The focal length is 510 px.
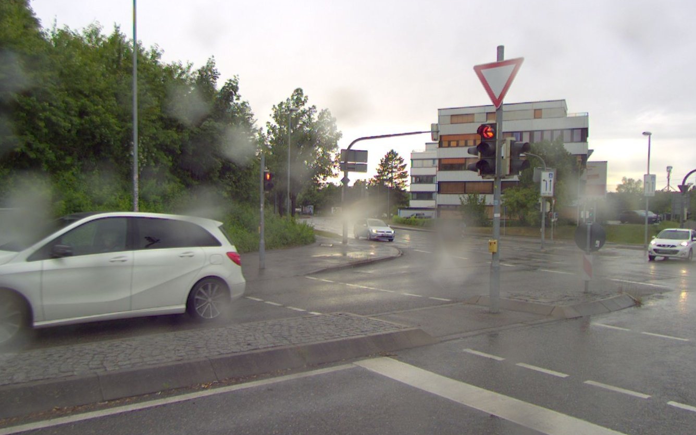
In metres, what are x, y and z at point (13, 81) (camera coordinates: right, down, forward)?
(-8.96, -3.50, 13.04)

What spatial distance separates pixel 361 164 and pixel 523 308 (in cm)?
2174

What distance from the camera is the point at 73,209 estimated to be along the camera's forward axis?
572 inches

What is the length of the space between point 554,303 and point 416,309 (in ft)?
7.66

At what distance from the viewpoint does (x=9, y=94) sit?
1304cm

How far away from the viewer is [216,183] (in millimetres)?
24248

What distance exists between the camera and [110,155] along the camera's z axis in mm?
17793

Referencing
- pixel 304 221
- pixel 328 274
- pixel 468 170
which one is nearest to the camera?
pixel 468 170

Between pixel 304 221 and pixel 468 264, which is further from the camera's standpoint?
pixel 304 221

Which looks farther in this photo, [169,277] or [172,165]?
[172,165]

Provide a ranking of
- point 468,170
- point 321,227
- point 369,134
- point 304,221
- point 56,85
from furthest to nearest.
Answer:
point 321,227, point 369,134, point 304,221, point 56,85, point 468,170

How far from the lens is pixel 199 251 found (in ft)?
23.7

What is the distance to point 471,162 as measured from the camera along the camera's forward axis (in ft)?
29.6

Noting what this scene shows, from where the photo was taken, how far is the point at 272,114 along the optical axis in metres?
49.9

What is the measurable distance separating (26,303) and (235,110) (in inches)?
741

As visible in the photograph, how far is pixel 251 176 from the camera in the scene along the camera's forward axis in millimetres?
30056

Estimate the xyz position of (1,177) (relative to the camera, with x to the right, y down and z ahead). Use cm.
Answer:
(-952, -105, 1336)

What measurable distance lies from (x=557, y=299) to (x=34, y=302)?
7.94 m

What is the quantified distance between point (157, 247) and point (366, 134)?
23.7 meters

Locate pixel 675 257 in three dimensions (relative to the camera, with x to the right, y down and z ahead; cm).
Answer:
(1554, 185, 2594)

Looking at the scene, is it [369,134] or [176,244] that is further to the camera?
[369,134]

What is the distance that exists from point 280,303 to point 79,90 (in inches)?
507

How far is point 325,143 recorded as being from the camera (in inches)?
1835
